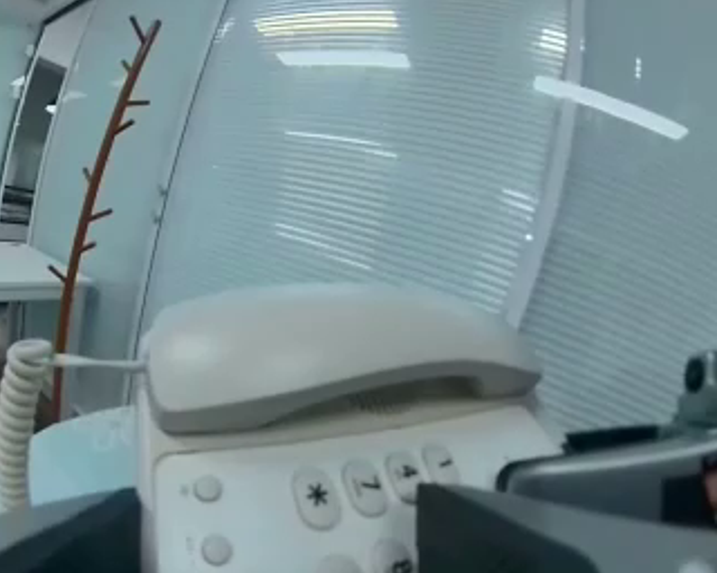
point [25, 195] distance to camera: 194.8 cm.
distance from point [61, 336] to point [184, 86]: 100.0 cm.
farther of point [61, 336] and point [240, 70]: Point [240, 70].
